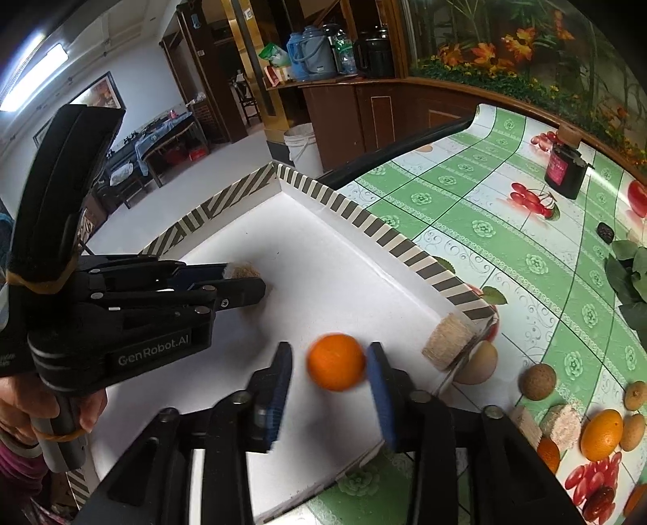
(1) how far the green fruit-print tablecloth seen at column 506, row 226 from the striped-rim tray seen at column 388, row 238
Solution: 13.2 centimetres.
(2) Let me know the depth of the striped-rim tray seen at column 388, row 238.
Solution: 14.8 centimetres.
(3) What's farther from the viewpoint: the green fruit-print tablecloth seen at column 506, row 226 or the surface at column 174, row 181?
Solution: The surface at column 174, row 181.
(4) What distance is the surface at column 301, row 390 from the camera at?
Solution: 13.3 centimetres.
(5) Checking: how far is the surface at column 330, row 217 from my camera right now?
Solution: 19.2 centimetres.
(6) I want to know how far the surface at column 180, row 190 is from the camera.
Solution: 233.1 centimetres.
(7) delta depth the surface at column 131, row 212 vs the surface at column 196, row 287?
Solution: 235.9 centimetres.
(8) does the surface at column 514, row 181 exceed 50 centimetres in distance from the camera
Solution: No.
